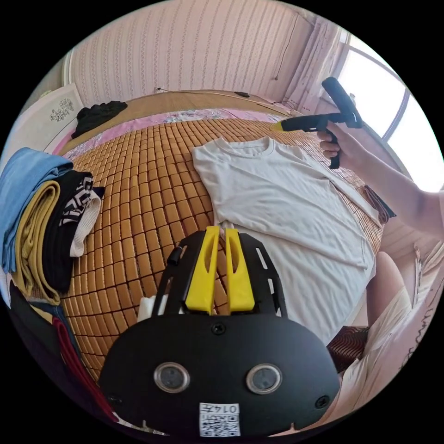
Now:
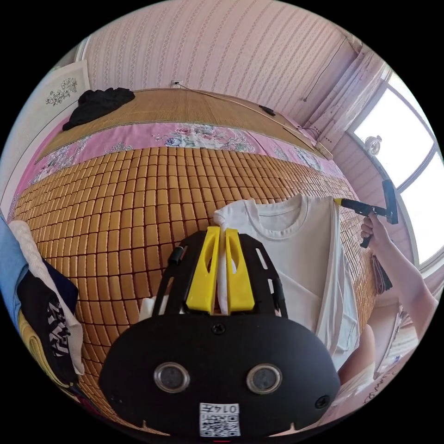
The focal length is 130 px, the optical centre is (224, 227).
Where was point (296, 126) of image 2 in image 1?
[271, 102]
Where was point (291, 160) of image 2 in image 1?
[260, 120]
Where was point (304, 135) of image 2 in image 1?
[277, 106]
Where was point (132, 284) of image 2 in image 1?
[135, 188]
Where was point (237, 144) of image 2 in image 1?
[213, 116]
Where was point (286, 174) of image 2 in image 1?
[258, 127]
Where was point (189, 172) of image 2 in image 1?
[177, 132]
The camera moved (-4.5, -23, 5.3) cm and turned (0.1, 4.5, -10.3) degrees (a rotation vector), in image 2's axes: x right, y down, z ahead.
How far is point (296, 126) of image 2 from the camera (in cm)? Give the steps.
Match in image 1: (271, 102)
Lens distortion: too large to triangulate
Depth by eye ≈ 95.8 cm
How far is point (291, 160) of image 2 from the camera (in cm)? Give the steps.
Match in image 1: (260, 120)
Lens distortion: too large to triangulate
Depth by eye ≈ 55.0 cm
